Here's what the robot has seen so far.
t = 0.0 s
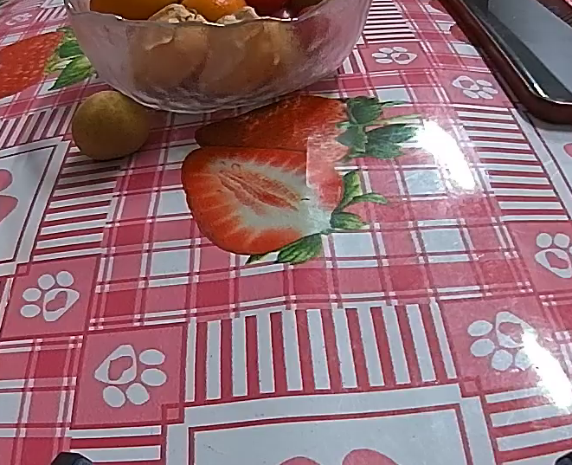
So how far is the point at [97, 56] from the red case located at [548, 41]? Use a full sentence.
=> The distance from the point at [97, 56] to the red case located at [548, 41] is 20.2 cm.
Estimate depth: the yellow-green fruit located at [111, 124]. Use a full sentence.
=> The camera sees the yellow-green fruit located at [111, 124] at a depth of 17.5 cm.
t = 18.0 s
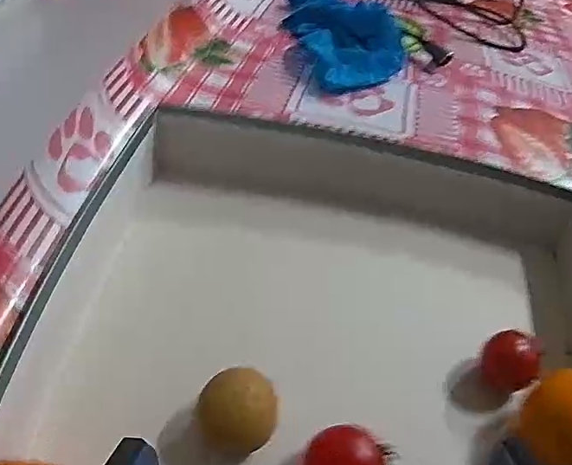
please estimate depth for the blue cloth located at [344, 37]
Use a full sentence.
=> The scene depth at the blue cloth located at [344, 37] is 35.8 cm.
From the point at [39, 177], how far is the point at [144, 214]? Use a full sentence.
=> The distance separating the point at [39, 177] and the point at [144, 214] is roughly 5.1 cm.
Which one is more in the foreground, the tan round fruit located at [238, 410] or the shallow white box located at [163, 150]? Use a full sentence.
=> Weighing the tan round fruit located at [238, 410] against the shallow white box located at [163, 150] for camera distance, the nearer is the tan round fruit.
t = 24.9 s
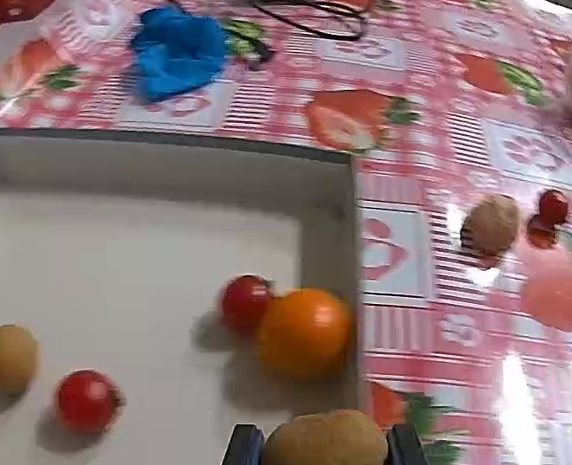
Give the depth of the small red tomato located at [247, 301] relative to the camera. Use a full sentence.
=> The depth of the small red tomato located at [247, 301] is 20.8 cm.
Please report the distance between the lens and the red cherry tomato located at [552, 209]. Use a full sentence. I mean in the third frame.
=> Measured from the camera, the red cherry tomato located at [552, 209] is 28.6 cm away.
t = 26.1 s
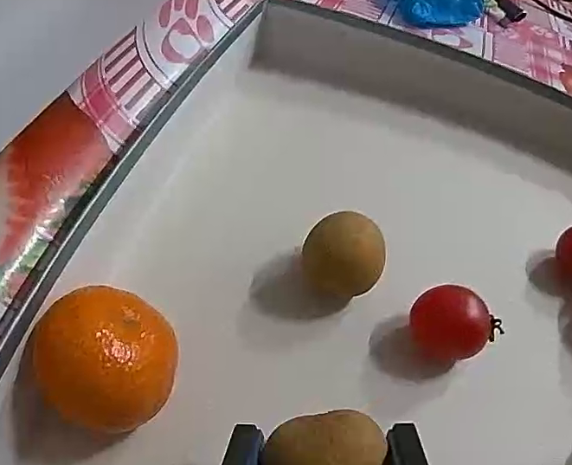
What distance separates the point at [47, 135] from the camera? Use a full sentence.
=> Along the camera's viewing axis, the point at [47, 135] is 17.2 cm out.
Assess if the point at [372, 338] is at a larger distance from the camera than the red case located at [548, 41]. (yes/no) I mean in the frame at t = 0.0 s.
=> No
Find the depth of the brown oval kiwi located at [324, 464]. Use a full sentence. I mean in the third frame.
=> Relative to the camera, the brown oval kiwi located at [324, 464] sits at a depth of 9.8 cm.
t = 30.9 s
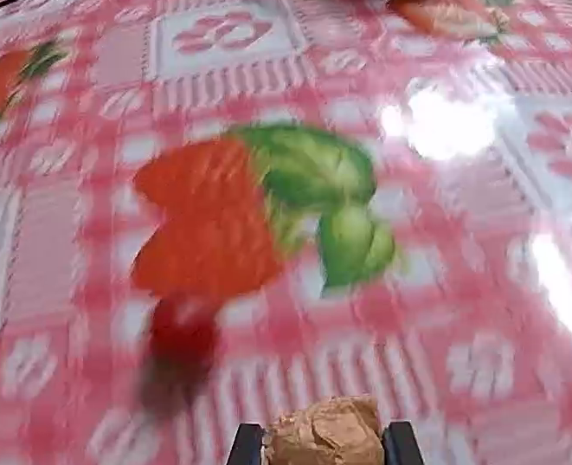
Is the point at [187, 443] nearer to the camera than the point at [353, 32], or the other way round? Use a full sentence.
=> Of the point at [187, 443] and the point at [353, 32], the one nearer the lens is the point at [187, 443].
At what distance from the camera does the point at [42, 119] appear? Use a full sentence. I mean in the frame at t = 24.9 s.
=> In camera coordinates, the point at [42, 119] has a depth of 33.4 cm.
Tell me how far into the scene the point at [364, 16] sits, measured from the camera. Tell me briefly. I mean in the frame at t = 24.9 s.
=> The scene depth at the point at [364, 16] is 50.6 cm.
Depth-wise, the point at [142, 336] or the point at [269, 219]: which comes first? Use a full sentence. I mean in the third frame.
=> In the comparison between the point at [142, 336] and the point at [269, 219], the closer to the camera is the point at [142, 336].
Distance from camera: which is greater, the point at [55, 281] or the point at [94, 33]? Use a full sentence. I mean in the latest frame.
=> Of the point at [55, 281] and the point at [94, 33], the more remote from the camera is the point at [94, 33].
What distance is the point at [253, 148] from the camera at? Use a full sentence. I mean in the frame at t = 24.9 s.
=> Looking through the camera, the point at [253, 148] is about 26.7 cm away.
